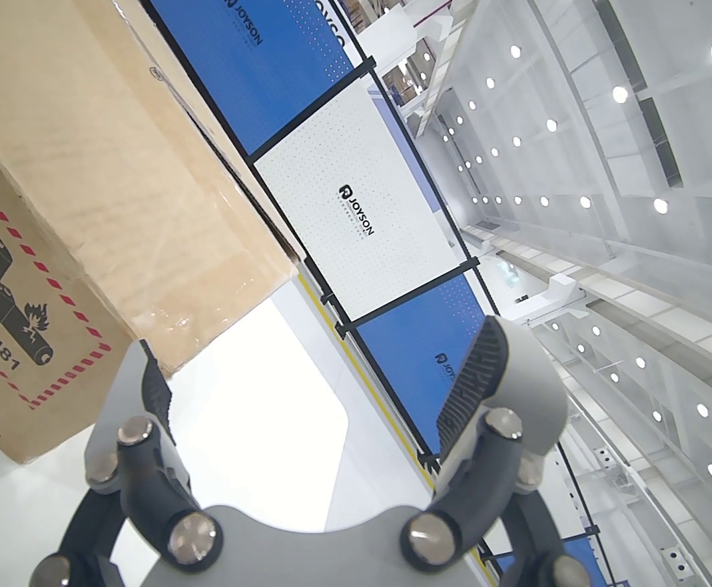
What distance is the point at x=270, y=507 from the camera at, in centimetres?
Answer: 34.5 cm.
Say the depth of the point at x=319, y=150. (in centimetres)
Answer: Maybe 232.2 cm.
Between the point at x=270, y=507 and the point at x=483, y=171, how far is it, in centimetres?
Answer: Roughly 788.5 cm.
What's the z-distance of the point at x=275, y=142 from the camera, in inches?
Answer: Close to 91.8 in.
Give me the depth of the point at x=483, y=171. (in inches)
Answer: Somewhere near 281.0 in.
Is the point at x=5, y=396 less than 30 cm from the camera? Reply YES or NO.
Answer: YES
